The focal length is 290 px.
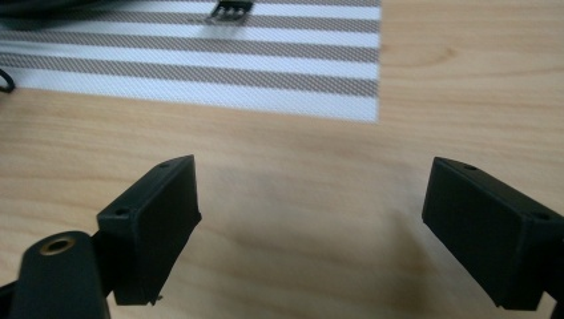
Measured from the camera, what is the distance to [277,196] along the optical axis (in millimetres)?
122

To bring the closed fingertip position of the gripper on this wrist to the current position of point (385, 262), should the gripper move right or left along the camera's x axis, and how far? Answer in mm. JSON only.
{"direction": "right", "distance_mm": 29}

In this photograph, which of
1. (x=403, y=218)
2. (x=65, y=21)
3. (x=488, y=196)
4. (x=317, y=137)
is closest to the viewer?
(x=488, y=196)

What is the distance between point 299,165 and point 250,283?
0.05 metres

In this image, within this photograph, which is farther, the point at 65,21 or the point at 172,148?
the point at 65,21

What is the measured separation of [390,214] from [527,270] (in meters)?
0.05

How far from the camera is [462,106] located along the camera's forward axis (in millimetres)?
132

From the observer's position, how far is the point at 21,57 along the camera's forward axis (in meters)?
0.18

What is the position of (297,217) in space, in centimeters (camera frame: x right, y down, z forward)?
(0.7, 2.3, 11.7)

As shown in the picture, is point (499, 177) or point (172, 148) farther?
point (172, 148)

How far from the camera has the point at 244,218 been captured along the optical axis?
0.12m

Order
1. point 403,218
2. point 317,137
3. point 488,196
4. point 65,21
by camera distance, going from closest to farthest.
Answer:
point 488,196 → point 403,218 → point 317,137 → point 65,21

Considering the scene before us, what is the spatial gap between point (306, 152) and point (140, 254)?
82 mm

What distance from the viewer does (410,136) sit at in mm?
128

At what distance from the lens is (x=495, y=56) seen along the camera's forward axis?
0.14 metres

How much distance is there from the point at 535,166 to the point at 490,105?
0.03 m

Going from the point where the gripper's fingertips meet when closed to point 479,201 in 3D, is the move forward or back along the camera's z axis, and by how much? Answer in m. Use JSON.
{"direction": "back", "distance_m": 0.040}

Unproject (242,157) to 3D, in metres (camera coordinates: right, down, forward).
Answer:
(-0.017, -0.001, 0.132)

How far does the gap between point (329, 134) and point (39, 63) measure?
0.18 metres

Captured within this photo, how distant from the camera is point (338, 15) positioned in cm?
16.9

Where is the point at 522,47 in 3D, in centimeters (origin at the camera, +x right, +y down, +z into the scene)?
(12.2, -5.7, 14.5)

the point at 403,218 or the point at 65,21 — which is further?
the point at 65,21

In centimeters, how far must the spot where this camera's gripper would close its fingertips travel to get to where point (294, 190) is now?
1.2

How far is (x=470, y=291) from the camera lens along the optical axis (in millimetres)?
99

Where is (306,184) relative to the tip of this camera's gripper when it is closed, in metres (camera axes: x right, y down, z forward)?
(0.002, 0.002, 0.011)

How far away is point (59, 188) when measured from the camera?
0.14m

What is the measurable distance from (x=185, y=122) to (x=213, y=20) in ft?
0.25
